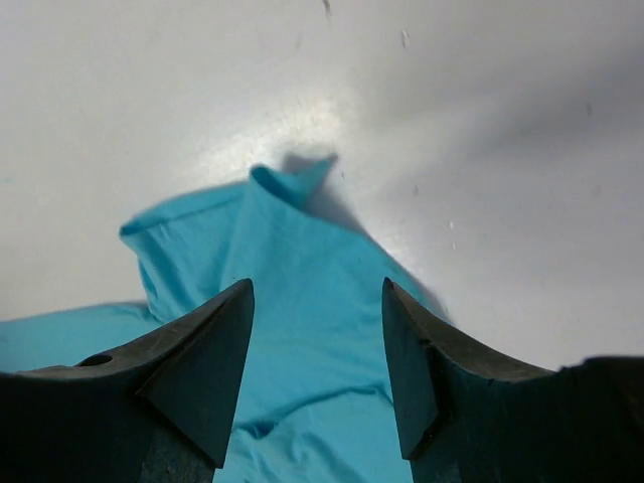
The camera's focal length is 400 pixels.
* **estimated depth of pixel (583, 295):** 20.7 cm
* **measured distance pixel (21, 318) to pixel (172, 46):** 30.7 cm
* **pixel (372, 289) distance from viewpoint:** 23.9 cm
* **depth reading for pixel (83, 108):** 25.5 cm
